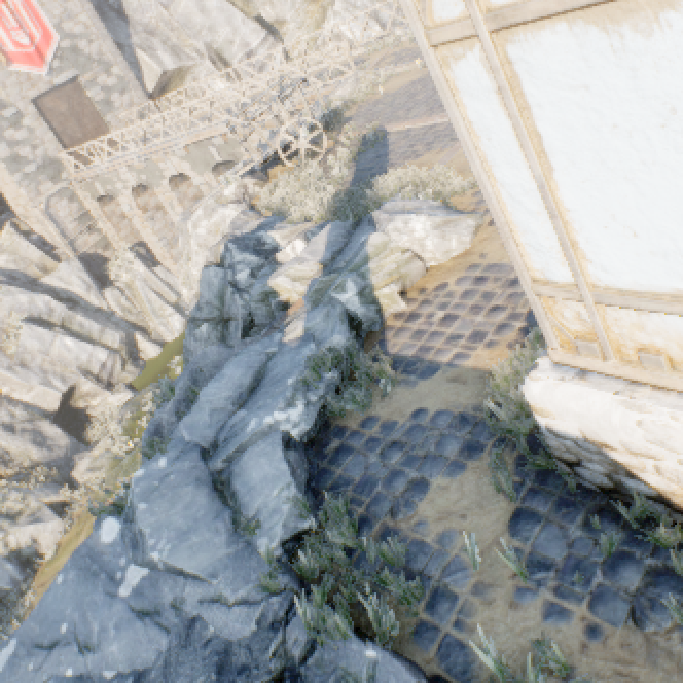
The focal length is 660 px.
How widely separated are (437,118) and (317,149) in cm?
285

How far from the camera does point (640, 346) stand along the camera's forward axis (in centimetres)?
417

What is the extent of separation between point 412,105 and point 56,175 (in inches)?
876

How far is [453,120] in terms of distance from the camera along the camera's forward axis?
12.5 feet

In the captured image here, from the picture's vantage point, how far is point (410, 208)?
366 inches

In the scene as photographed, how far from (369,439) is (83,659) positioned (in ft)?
9.78

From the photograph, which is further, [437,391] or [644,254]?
[437,391]

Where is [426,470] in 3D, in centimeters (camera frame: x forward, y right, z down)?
(605, 73, 105)

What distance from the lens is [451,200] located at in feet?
32.5

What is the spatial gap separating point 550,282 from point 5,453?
26.2 metres

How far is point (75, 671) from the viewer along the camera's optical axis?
18.7 ft

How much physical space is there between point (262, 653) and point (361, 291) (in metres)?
4.21

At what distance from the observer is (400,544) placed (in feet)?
17.7

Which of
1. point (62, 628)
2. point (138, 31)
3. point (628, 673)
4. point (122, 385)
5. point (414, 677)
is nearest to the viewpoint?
point (628, 673)

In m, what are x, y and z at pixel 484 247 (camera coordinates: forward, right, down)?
(8.43, 1.82, -1.24)

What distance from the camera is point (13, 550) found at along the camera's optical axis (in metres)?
22.4

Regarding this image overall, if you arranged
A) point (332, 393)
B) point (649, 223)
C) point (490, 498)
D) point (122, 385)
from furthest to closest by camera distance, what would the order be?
point (122, 385), point (332, 393), point (490, 498), point (649, 223)

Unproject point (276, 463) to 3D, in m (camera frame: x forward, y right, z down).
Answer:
(6.57, -0.63, 1.11)

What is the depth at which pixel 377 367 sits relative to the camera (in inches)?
279

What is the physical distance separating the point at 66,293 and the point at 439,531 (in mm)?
28167

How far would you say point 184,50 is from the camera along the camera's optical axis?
3517 cm

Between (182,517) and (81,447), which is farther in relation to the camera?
(81,447)

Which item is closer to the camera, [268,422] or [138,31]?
[268,422]
